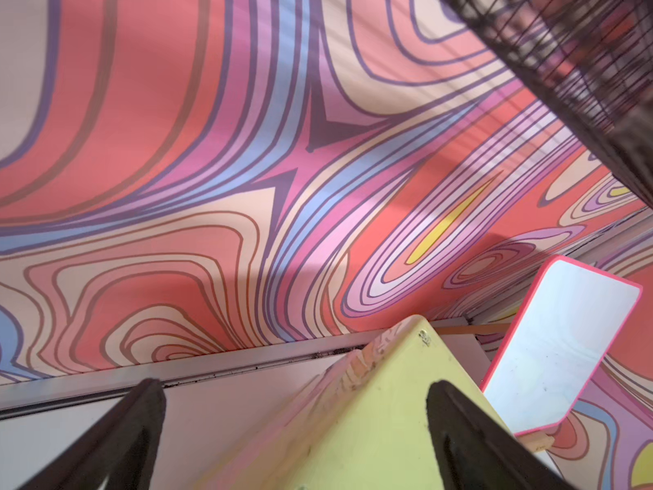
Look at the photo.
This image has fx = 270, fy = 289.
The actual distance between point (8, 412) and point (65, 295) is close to 0.15 m.
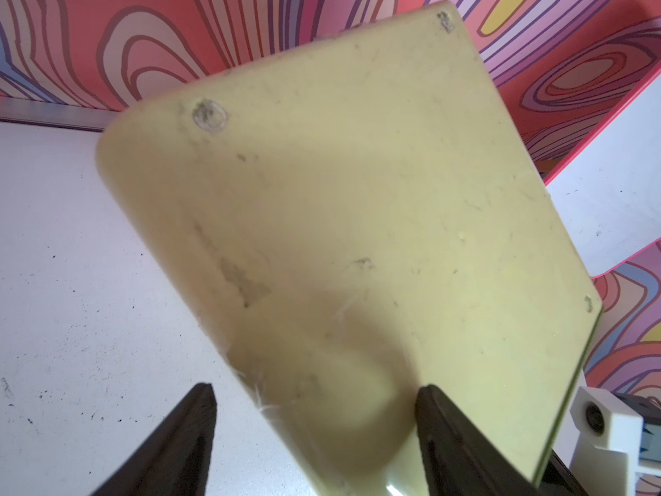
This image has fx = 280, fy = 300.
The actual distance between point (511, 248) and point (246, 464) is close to 0.29 m.
